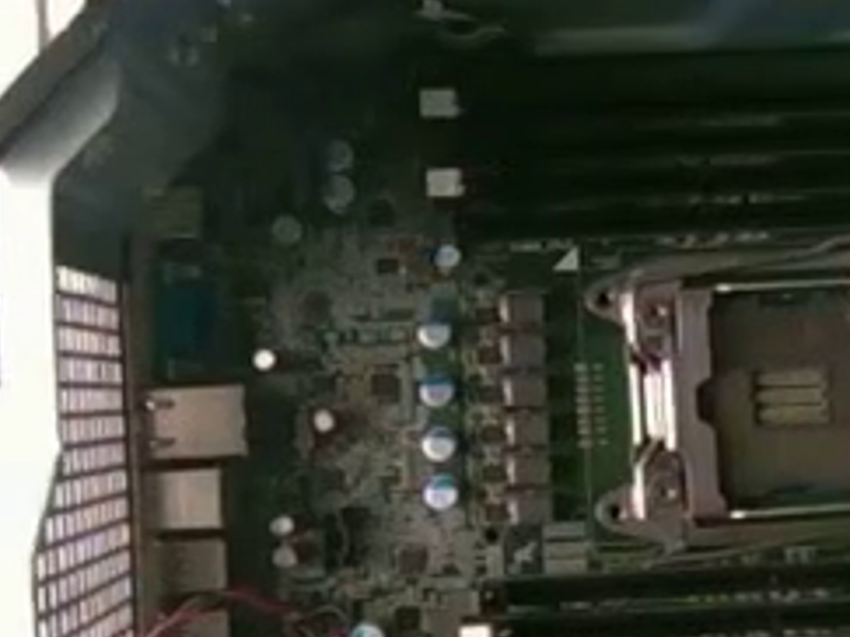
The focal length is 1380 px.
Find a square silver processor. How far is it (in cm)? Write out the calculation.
Location: (788, 376)
Edges: (776, 262), (793, 520)
Apparent span = √((793 - 776)² + (520 - 262)²) = 259 px
True span ≈ 6.8 cm
Distance from the camera = focal length · true span / apparent span = 1380 · 6.8 / 259 = 36.2 cm
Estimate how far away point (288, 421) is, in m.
0.36
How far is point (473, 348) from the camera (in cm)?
36.1
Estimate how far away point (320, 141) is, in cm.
36.0
